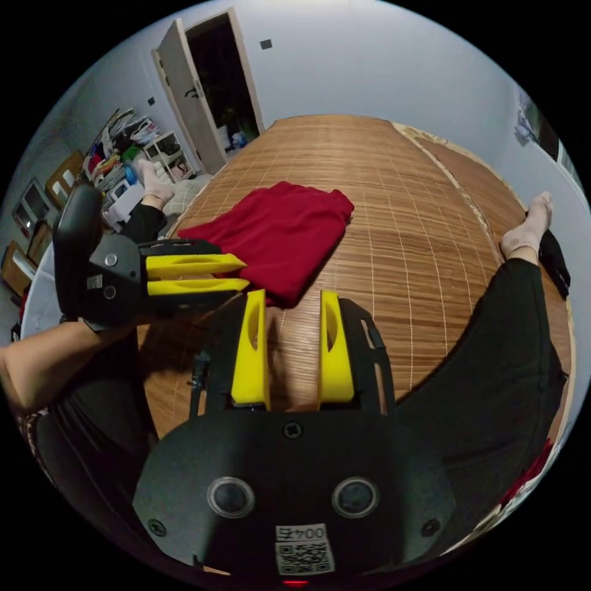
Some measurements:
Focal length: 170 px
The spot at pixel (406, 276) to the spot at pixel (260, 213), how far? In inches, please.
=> around 11.5 inches
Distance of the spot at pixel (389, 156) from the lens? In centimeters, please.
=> around 43.3 centimeters
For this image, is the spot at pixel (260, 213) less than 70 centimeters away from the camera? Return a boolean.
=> true
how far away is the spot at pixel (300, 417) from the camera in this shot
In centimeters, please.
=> around 4.9 centimeters
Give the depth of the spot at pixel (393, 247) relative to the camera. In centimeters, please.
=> around 26.9 centimeters
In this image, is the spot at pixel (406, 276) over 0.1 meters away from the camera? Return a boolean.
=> true
